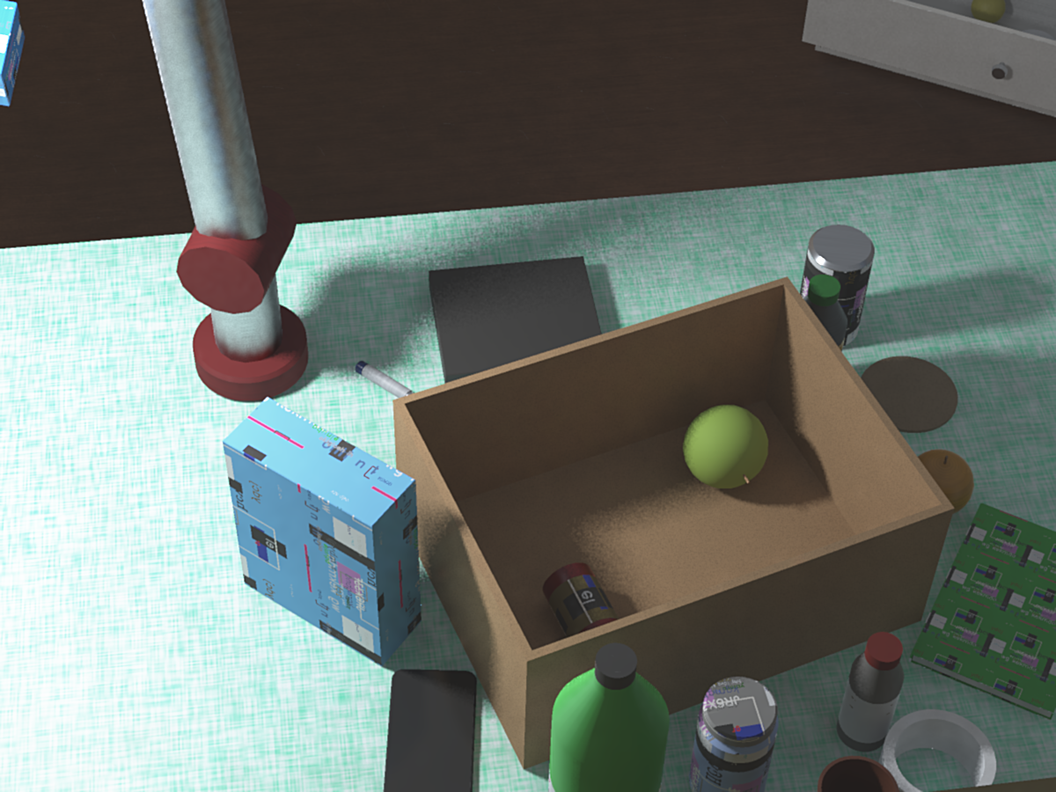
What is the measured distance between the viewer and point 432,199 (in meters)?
3.54

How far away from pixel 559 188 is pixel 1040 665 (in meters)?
1.93

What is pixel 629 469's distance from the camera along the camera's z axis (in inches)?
76.39

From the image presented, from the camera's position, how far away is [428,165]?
3.60 metres

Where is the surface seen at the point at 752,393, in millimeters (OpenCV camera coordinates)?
(225, -2, 1986)

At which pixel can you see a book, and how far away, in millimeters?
[998,613], 1825 millimeters

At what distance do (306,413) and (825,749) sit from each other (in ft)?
2.01

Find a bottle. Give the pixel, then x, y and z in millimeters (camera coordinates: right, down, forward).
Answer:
(871, 693), at (289, 251, 1673)

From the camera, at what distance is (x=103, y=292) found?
208.7 cm

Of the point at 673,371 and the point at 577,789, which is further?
the point at 673,371

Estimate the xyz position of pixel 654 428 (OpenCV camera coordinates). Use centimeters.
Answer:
(12.4, 3.2, 195.8)

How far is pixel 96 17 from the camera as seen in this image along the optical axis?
3.86m

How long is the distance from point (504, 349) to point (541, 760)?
0.46m

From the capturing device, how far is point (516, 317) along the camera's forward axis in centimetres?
204.0

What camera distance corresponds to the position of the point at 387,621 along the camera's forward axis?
1.75 m

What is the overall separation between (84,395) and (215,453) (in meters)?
0.16

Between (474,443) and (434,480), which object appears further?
(474,443)

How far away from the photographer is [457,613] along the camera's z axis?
178.7 centimetres

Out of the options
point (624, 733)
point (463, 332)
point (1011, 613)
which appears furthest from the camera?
point (463, 332)
